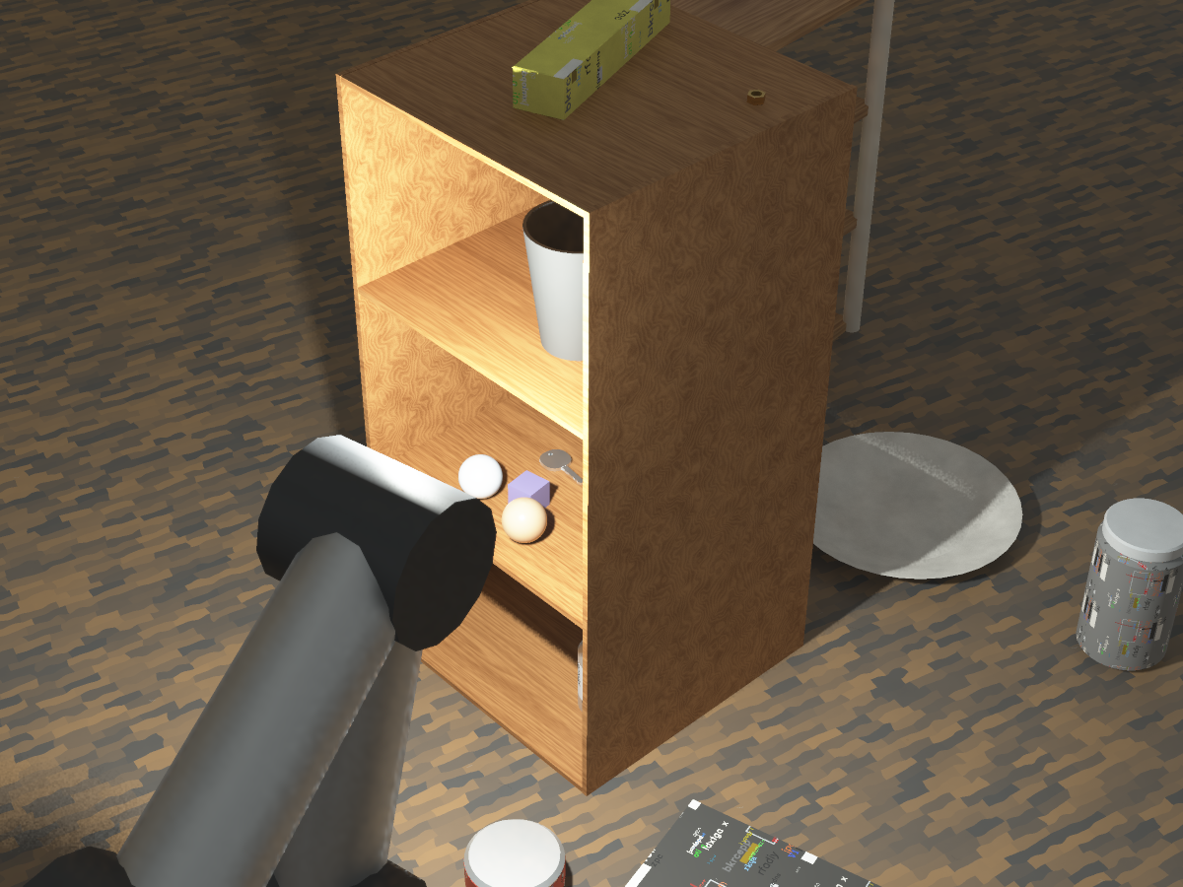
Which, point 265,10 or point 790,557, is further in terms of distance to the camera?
point 265,10

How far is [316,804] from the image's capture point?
1330mm

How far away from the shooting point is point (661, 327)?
1.475 m

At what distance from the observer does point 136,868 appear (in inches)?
42.44

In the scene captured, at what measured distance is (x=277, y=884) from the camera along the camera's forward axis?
1372mm

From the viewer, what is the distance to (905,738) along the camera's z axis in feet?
5.820

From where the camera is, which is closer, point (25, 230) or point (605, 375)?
point (605, 375)

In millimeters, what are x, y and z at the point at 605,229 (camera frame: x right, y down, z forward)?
(10, -153, 1374)

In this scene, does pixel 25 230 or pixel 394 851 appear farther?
pixel 25 230

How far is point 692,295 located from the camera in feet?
4.867

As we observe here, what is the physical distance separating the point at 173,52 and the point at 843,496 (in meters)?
1.389

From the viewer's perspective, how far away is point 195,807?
43.45 inches

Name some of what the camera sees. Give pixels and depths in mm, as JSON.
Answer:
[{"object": "key", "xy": [559, 463], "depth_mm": 1763}, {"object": "nut", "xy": [756, 97], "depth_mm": 1482}]

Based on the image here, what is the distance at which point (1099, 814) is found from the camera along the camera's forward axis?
5.582 ft

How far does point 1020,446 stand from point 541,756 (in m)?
0.701

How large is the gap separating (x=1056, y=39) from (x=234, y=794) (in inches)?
86.85

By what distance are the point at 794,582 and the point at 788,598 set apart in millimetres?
17

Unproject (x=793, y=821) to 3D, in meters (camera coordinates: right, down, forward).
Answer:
(0.177, 0.332, 1.694)
